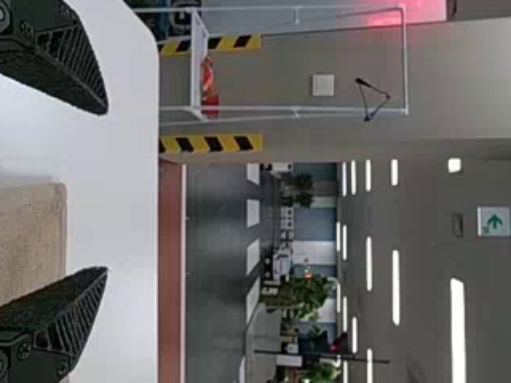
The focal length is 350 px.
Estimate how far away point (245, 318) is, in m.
6.340
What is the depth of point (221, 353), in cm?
457.0
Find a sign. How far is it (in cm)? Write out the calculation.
Pixel: (494, 216)
Edge pixels: (495, 206), (495, 235)
Span in the image = 235 - 206 = 29 px
Actual span: about 22.2 cm
Depth = focal length * actual span / span in the image = 350 * 22.2 / 29 = 267.9 cm
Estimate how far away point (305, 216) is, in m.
10.067
